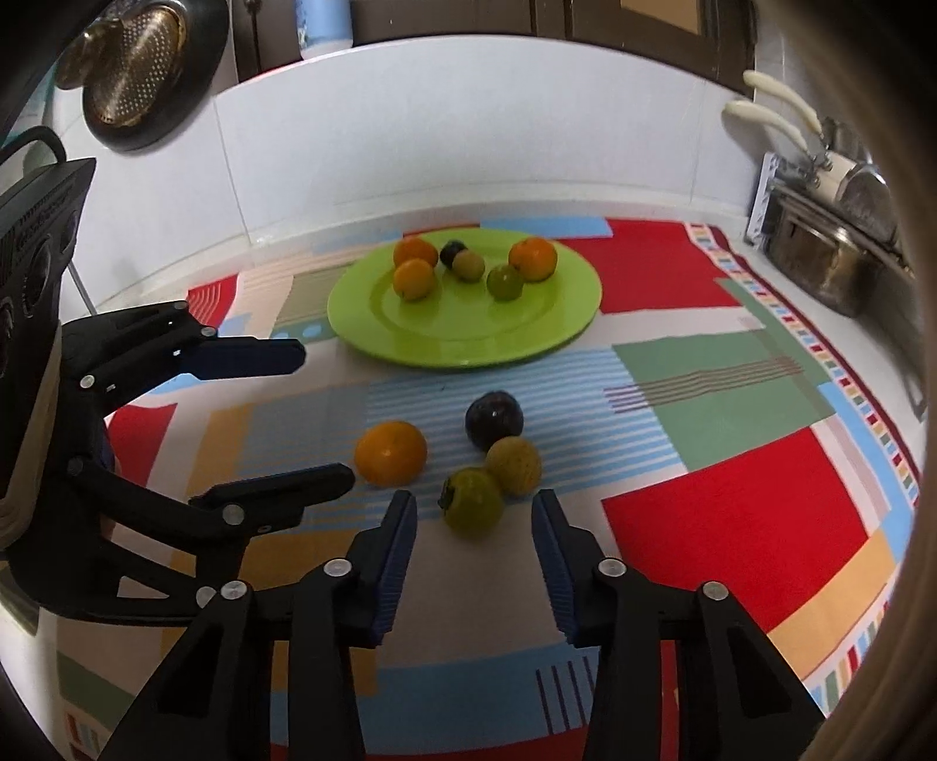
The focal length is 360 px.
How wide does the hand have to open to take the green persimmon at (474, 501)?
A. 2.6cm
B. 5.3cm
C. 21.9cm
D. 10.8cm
A
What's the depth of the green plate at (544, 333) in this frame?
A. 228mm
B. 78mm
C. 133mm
A
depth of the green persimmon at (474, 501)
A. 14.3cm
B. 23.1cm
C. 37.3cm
A
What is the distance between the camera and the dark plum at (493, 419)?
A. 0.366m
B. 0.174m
B
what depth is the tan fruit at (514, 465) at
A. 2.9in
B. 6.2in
B
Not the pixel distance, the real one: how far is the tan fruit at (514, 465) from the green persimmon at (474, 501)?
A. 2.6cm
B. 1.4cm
A
